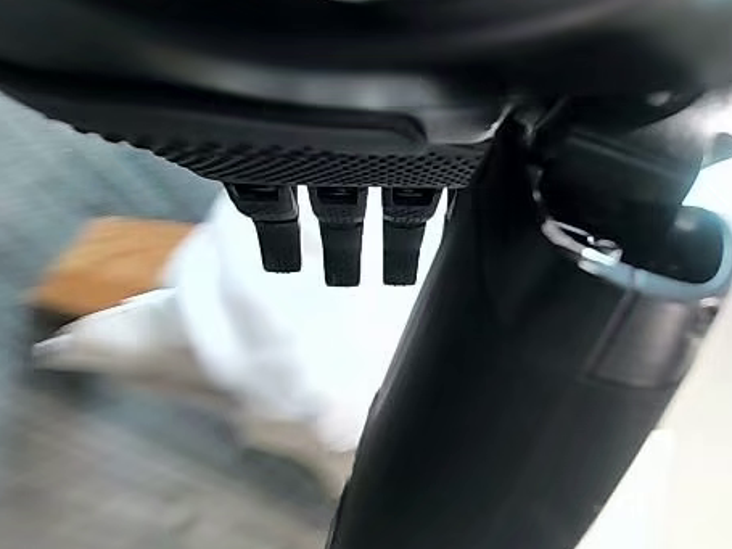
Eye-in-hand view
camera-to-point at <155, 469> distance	38.4 inches
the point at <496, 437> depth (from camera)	2.4 inches
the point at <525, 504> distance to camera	2.5 inches
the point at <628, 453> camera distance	2.4 inches
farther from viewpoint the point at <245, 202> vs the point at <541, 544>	the point at <245, 202>
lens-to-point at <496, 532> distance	2.6 inches
